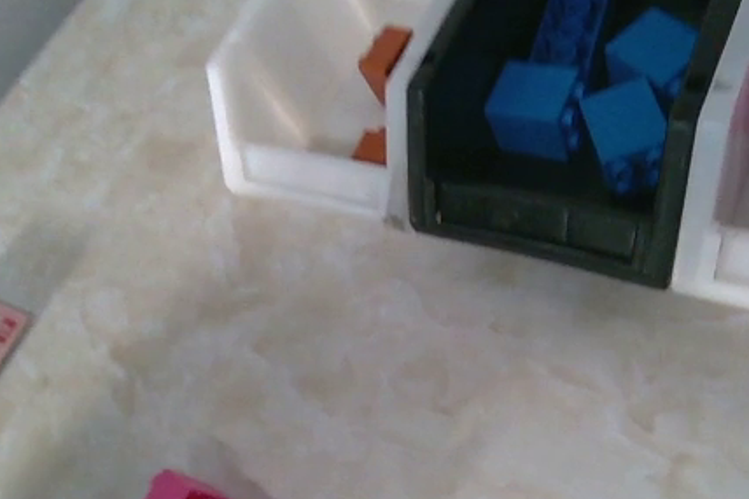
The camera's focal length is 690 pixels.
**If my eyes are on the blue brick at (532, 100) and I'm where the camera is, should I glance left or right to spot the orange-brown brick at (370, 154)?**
left

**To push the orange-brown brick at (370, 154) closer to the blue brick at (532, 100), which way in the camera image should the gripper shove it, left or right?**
right

